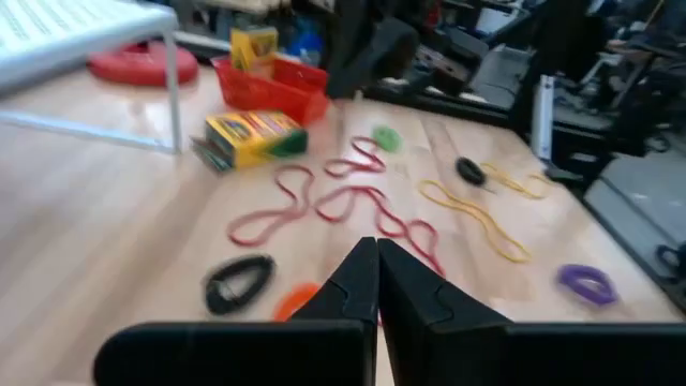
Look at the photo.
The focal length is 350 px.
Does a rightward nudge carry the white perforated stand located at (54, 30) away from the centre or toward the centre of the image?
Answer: toward the centre
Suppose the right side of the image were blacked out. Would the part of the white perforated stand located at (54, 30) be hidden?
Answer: no
